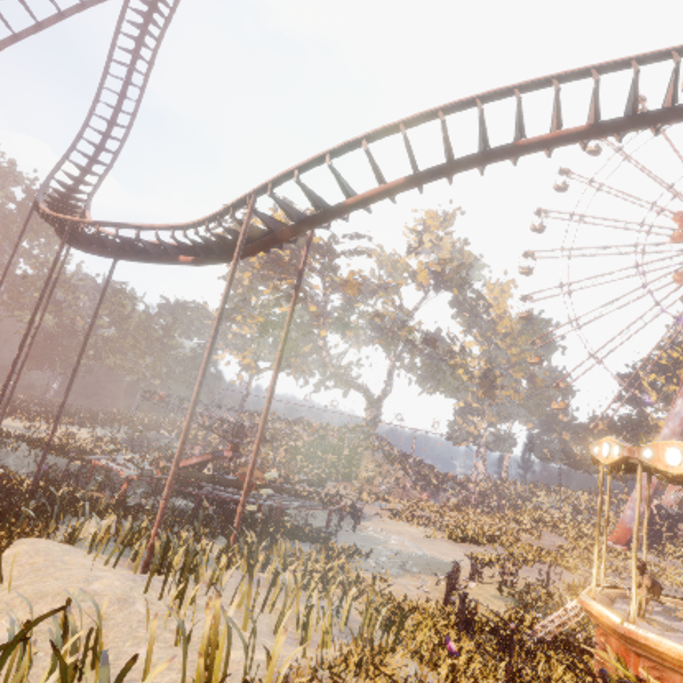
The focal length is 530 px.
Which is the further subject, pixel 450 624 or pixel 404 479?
pixel 404 479

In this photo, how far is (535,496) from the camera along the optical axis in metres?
71.6

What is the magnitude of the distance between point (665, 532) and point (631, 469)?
33642 millimetres

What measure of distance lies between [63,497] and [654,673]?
18.0 metres

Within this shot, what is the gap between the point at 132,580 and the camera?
34.3ft

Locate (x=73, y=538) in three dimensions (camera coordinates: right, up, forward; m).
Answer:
(-6.75, -4.88, 14.52)

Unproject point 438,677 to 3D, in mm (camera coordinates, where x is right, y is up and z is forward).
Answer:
(1397, -4633, 7922)

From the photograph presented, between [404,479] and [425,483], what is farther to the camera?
[425,483]

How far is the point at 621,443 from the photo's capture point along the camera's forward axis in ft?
40.4

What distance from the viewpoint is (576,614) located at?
14602 mm

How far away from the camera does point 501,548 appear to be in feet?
93.5

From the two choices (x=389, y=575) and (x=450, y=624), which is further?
(x=389, y=575)

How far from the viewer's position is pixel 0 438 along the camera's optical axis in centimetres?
2591

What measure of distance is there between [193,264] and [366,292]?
4766 cm

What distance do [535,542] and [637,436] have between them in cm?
2739

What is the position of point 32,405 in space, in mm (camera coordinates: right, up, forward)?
(-26675, -5159, 48405)

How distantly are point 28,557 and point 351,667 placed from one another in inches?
292

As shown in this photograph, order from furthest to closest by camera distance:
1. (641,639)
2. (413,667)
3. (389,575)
(389,575)
(641,639)
(413,667)

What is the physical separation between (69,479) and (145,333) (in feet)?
195

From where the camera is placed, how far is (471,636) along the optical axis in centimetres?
1264

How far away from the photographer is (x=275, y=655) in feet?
21.4

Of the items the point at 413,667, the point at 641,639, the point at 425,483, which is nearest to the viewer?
the point at 413,667

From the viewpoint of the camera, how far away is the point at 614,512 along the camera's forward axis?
61.7 metres
